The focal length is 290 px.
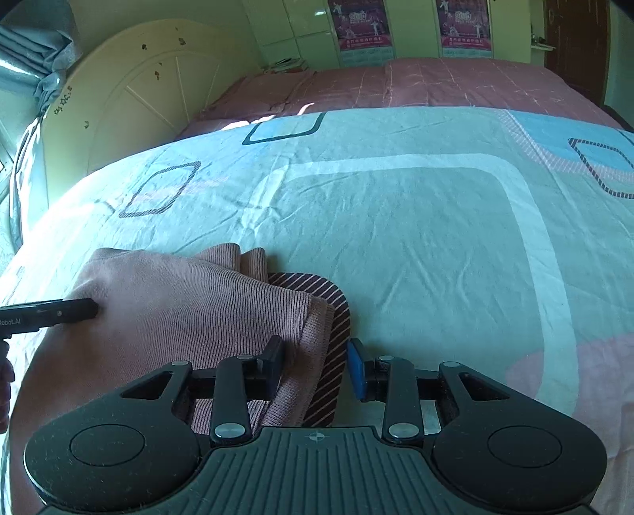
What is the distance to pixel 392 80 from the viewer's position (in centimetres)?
107.6

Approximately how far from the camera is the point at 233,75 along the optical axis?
1485 millimetres

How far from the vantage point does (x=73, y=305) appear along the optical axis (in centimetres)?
16.8

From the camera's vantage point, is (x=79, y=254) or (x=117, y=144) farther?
(x=117, y=144)

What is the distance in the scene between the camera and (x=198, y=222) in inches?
10.59

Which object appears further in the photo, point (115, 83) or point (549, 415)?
point (115, 83)

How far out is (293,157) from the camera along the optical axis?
29.9 cm

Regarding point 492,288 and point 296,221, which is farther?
point 296,221

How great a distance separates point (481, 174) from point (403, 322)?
15.8cm

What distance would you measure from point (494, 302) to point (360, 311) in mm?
82

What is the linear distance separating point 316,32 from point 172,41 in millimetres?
1158

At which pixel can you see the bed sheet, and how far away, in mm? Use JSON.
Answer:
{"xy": [416, 237], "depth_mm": 195}

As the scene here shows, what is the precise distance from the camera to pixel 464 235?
0.186 meters

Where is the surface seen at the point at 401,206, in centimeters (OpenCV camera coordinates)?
(6.4, -5.1, 21.7)

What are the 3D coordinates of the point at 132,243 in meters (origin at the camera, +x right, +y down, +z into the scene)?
(-0.205, -0.034, 0.281)

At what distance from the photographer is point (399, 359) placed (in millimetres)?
94

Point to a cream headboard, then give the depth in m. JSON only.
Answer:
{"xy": [138, 99], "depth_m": 0.880}

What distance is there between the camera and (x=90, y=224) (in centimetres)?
34.3

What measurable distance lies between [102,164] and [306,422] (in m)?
1.108
